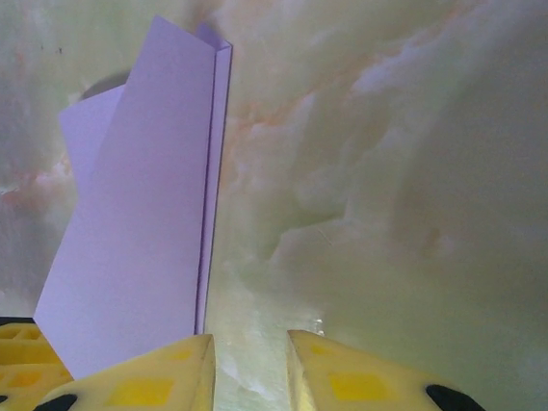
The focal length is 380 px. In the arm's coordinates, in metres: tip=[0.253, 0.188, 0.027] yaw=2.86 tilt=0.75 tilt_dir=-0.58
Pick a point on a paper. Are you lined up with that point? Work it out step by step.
Paper: at (120, 297)
Going straight down, the gripper lands at: (287, 322)
Error right in the picture ≈ -0.047 m
Error up in the picture ≈ 0.001 m
Picture right, in the arm's axes = (cos(yaw), sin(yaw)) = (cos(2.86), sin(2.86)) = (-0.961, 0.278)
Picture up, in the arm's axes = (-sin(yaw), cos(yaw)) = (-0.278, -0.961)
Move = error right · picture right + error up · picture up = -0.047 · (-0.961, 0.278) + 0.001 · (-0.278, -0.961) = (0.045, -0.014) m
New position = tip + move = (0.253, 0.188) + (0.045, -0.014) = (0.298, 0.174) m
Length of the move = √(0.045² + (-0.014)²) = 0.047 m
Lined up (within 0.02 m)? 0.047 ≥ 0.02, so no
